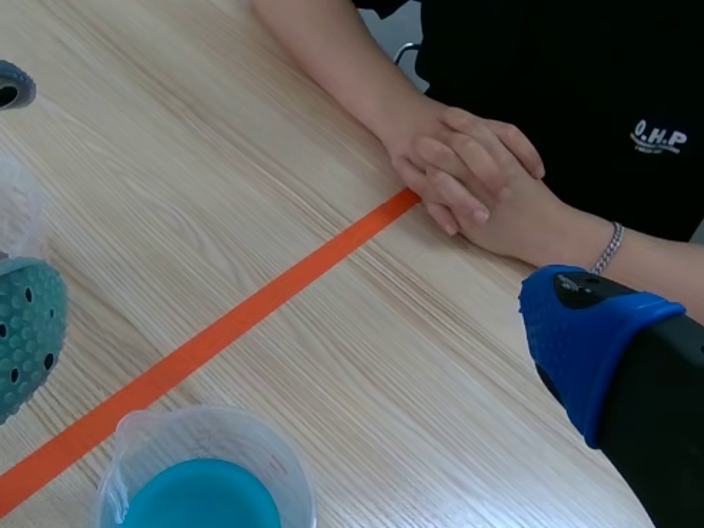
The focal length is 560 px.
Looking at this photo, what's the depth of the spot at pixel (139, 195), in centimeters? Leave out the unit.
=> 44.2
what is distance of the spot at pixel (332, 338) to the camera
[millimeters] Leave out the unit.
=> 406
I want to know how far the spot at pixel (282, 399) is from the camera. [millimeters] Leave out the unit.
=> 367
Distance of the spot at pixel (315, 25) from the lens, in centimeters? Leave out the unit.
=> 56.6
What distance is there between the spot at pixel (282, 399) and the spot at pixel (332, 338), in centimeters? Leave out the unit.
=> 6.2
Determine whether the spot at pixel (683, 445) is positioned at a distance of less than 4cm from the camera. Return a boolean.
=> false
